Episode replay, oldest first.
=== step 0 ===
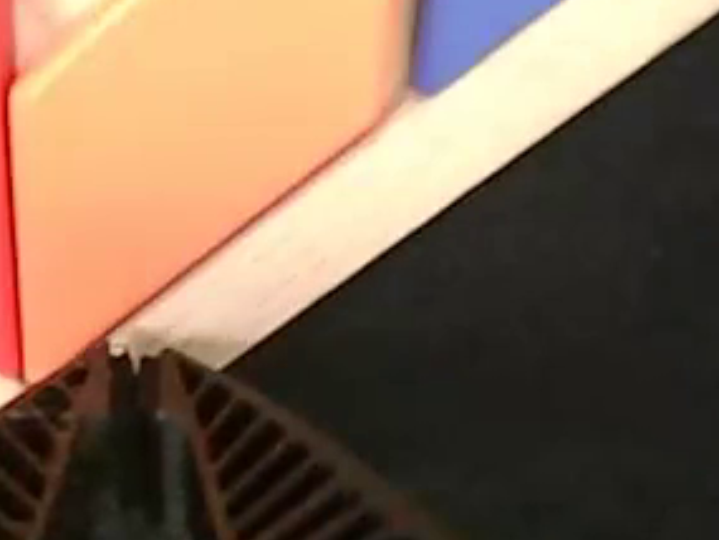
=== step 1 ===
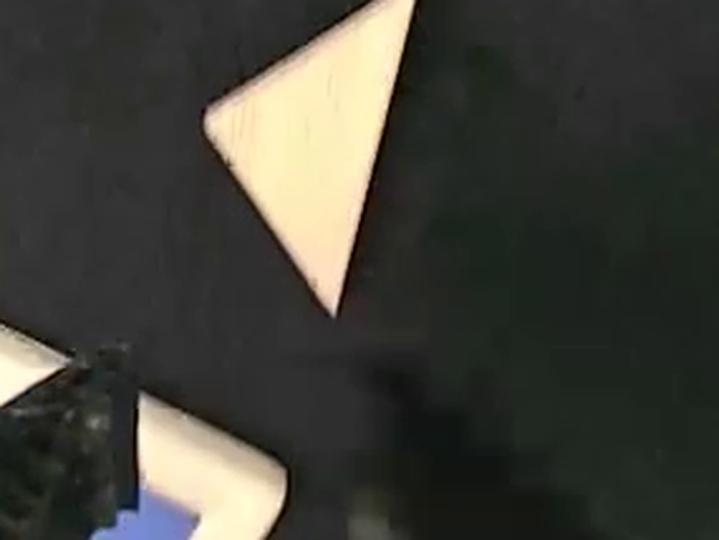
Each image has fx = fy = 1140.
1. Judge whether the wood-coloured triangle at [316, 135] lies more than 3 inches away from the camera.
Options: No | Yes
Yes
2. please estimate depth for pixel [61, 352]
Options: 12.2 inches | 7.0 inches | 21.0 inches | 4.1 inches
7.0 inches
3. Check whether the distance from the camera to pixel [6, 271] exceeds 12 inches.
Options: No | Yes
No
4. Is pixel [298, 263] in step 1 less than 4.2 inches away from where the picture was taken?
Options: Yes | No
No
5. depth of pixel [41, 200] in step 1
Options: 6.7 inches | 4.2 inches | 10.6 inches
6.7 inches
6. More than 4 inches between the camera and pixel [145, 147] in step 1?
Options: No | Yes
Yes
